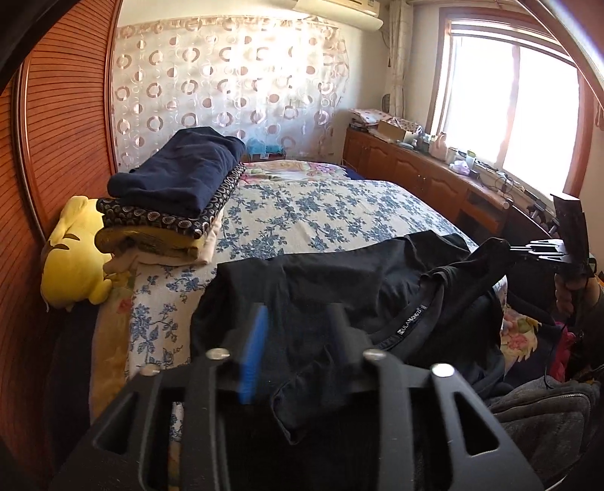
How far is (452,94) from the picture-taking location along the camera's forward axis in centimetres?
134.4

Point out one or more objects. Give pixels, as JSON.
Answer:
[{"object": "ribbed wardrobe door", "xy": [64, 125]}, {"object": "yellow plush toy", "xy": [72, 257]}]

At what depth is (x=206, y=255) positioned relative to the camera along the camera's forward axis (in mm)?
297

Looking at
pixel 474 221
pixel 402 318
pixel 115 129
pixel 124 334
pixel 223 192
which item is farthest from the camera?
pixel 115 129

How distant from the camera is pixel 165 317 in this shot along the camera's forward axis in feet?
0.742

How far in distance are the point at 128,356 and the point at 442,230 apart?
0.613 meters

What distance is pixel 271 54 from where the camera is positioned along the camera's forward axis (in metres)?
1.487

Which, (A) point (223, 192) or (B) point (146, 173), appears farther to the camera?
(A) point (223, 192)

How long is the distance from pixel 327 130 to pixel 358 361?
2419 mm

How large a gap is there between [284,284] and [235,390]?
208 millimetres

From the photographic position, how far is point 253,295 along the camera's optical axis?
0.237 meters

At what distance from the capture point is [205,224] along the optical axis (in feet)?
0.912

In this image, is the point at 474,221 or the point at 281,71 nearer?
the point at 474,221

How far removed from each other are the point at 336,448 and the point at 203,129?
55.4 centimetres

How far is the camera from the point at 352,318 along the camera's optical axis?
0.806 feet

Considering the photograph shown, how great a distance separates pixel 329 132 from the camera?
211.5cm

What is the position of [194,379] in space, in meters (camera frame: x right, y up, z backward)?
(-0.032, -0.039, -0.060)

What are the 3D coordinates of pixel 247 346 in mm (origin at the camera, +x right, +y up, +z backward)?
(-18, -33, -79)
